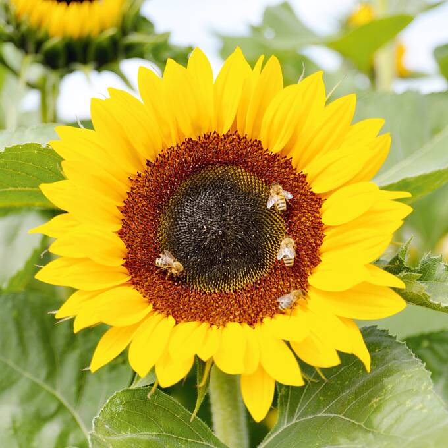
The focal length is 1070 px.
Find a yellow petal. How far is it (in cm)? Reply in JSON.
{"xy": [360, 301], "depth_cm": 46.8}
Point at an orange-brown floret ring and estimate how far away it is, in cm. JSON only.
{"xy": [158, 232], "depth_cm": 53.6}
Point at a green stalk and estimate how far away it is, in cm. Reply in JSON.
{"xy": [228, 410], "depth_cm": 51.7}
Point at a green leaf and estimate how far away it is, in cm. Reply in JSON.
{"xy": [149, 423], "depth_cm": 47.9}
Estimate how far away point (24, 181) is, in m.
0.512
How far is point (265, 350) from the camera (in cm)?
46.9
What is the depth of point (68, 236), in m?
0.477
